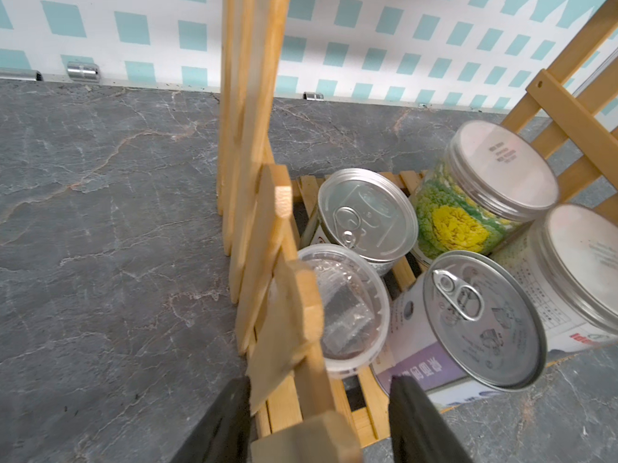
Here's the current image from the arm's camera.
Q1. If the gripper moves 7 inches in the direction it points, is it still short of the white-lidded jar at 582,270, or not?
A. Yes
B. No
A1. B.

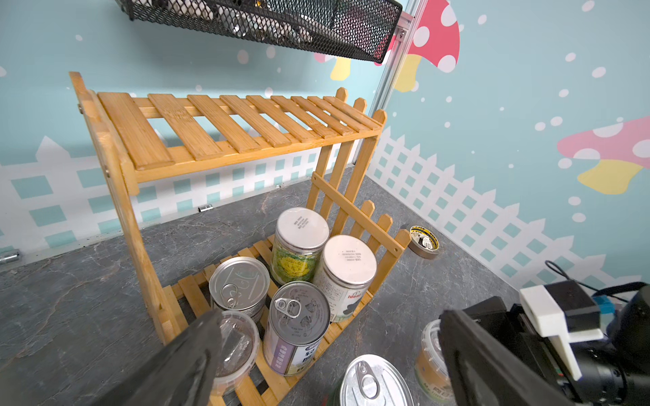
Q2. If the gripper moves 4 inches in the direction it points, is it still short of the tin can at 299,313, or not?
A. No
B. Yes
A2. B.

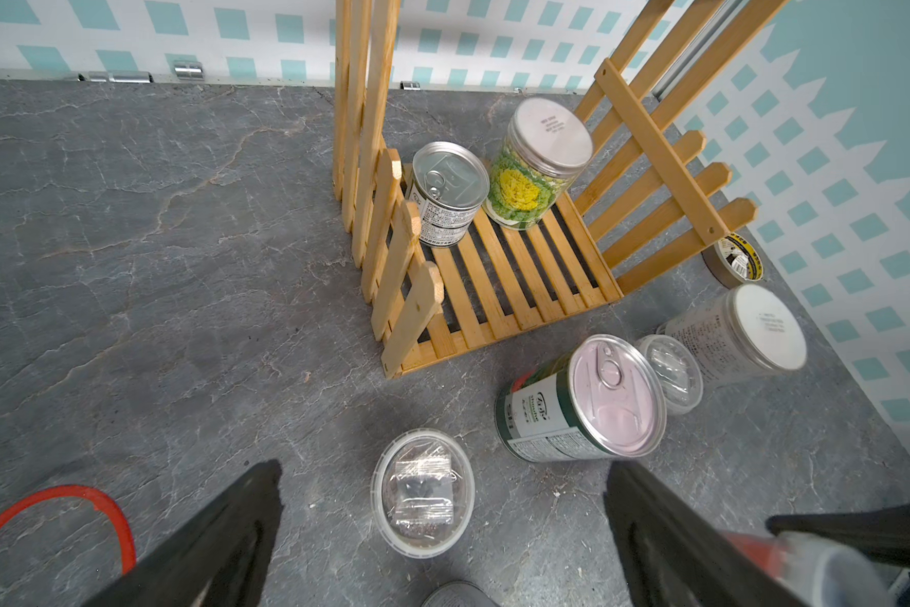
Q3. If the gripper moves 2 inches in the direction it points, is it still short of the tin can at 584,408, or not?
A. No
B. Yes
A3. B.

